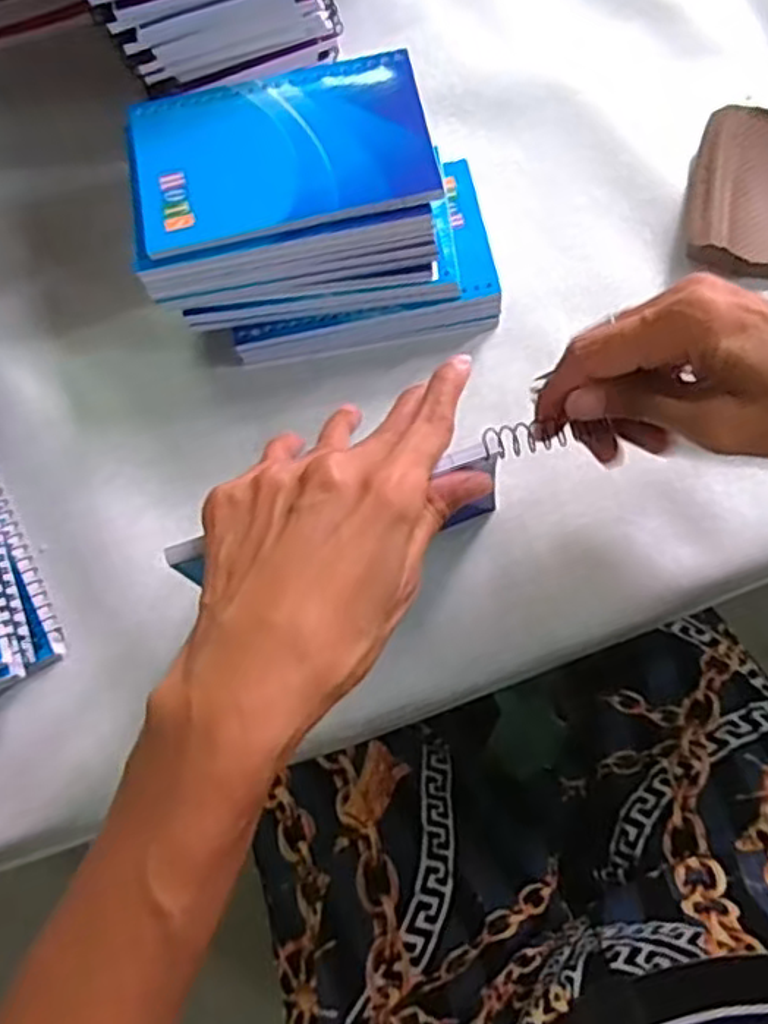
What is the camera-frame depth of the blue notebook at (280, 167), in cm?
36.5
